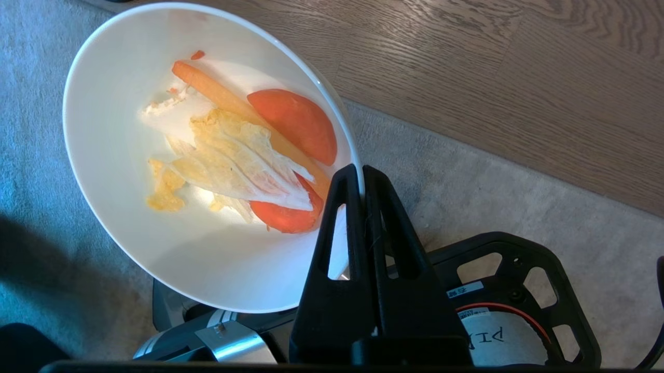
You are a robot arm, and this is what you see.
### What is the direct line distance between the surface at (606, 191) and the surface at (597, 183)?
Just about 2.9 cm.

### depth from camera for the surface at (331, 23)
Somewhere near 66.5 cm.

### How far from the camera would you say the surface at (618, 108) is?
Estimated at 66.2 cm.

